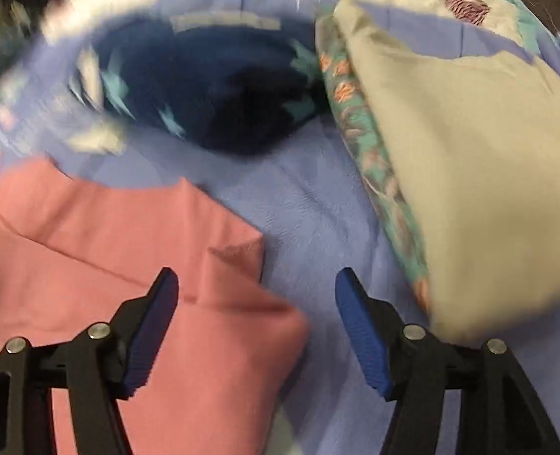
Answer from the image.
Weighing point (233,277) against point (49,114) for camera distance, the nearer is point (233,277).
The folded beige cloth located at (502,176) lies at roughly 129 mm from the camera.
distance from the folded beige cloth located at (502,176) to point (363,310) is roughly 111 mm
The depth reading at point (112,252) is 193 mm.
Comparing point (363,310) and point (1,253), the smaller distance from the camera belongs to point (363,310).
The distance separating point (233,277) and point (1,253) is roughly 260 mm.
